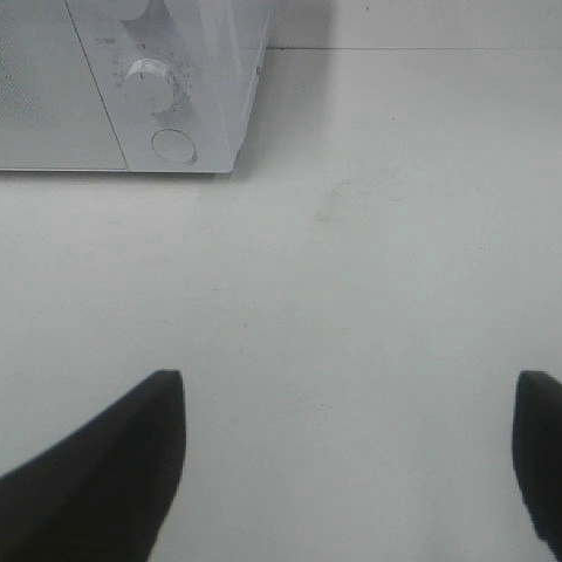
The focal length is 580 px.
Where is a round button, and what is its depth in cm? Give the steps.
Location: (172, 145)
Endpoints: (152, 146), (194, 146)
Size in the image = 194 − 152 = 42 px
Physical size ≈ 3.6 cm
Depth = focal length × physical size / size in the image = 580 × 3.6 / 42 = 49.7 cm
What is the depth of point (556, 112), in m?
0.598
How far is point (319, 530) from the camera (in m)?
0.330
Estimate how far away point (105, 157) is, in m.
0.510
